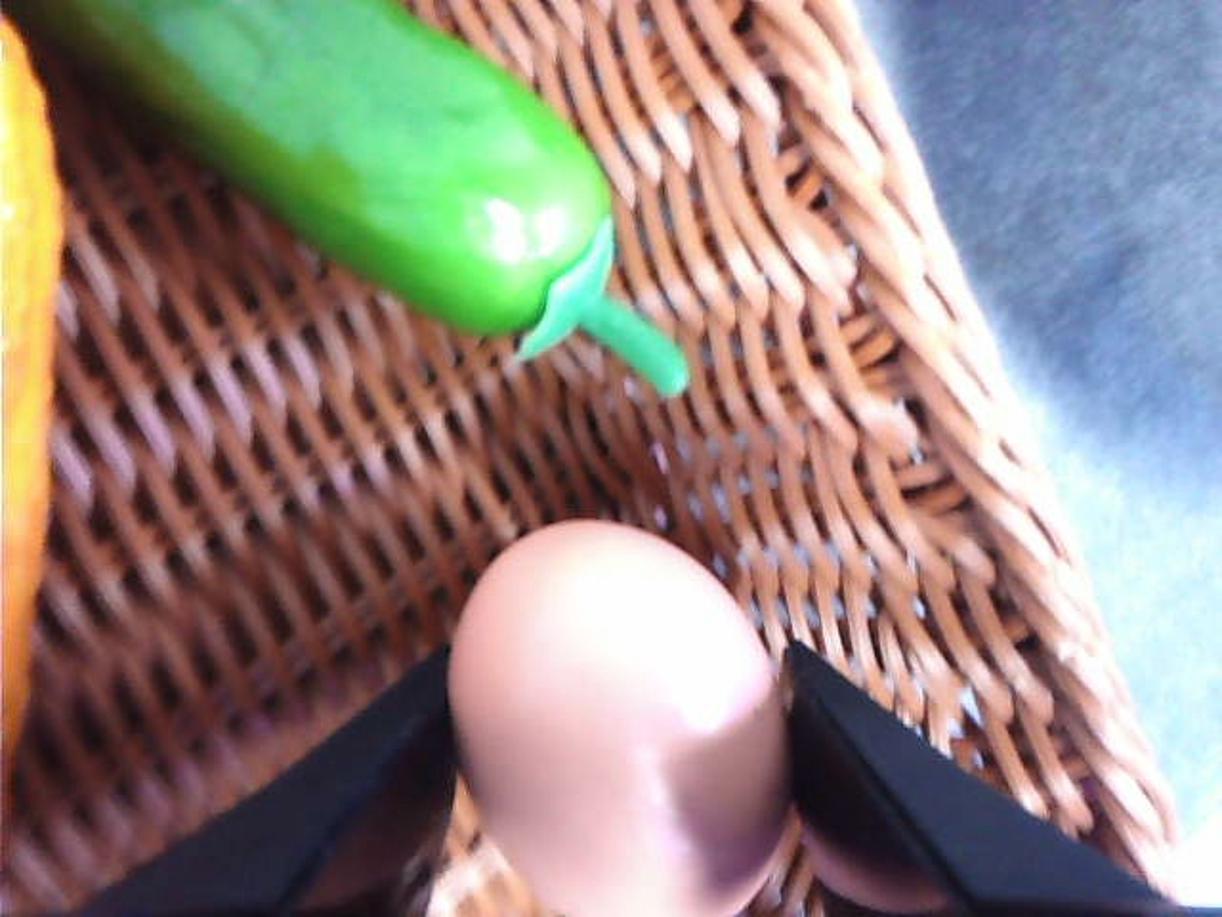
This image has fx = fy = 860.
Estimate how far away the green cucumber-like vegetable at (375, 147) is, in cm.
10.4
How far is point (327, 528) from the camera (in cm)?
13.0
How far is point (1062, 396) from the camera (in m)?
0.20
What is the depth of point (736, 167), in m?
0.11
